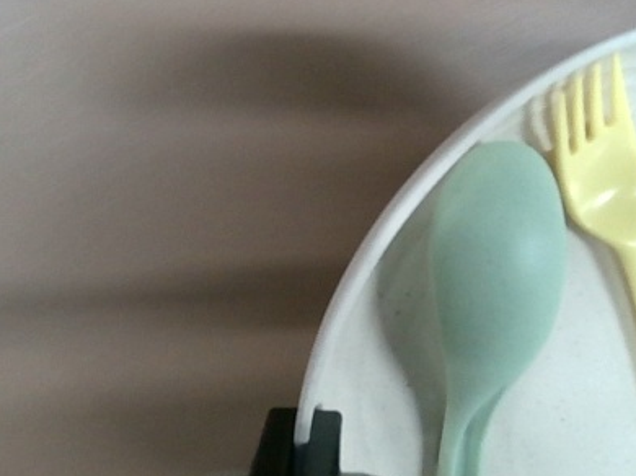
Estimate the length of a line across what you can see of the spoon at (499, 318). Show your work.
Physical size ≈ 2.9 cm
Edge pixels: (437, 318), (553, 318)
Size in pixels = 553 - 437 = 116 px
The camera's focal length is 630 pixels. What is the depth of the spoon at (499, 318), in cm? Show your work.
Distance from the camera = focal length · physical size / size in pixels = 630 · 2.9 / 116 = 15.8 cm
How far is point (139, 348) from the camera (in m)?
0.255
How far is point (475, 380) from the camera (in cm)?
16.8
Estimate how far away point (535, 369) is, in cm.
18.9
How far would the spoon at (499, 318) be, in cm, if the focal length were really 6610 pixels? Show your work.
Distance from the camera = focal length · physical size / size in pixels = 6610 · 2.9 / 116 = 165.2 cm
